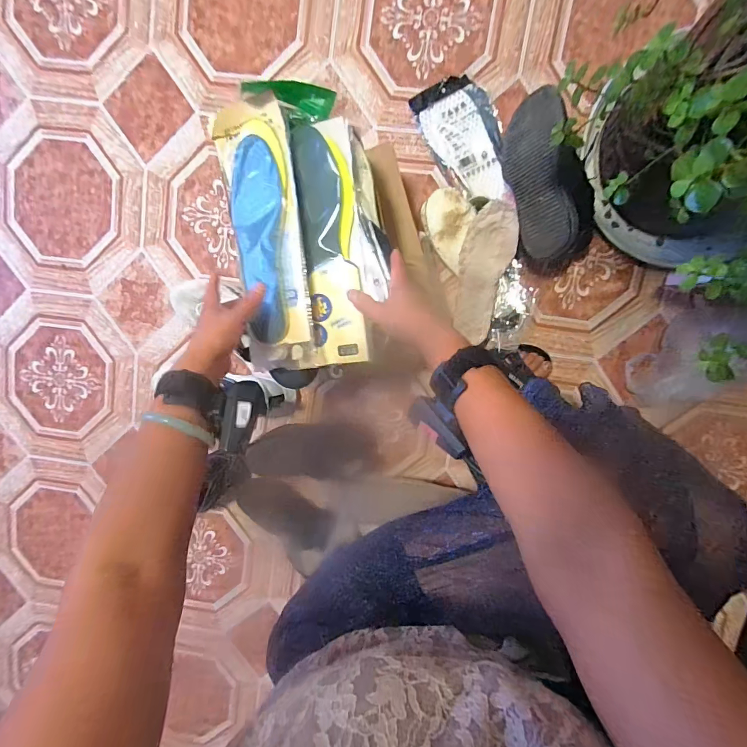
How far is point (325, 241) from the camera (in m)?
0.457
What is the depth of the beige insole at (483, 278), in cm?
65.6
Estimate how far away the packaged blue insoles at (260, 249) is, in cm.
46.6
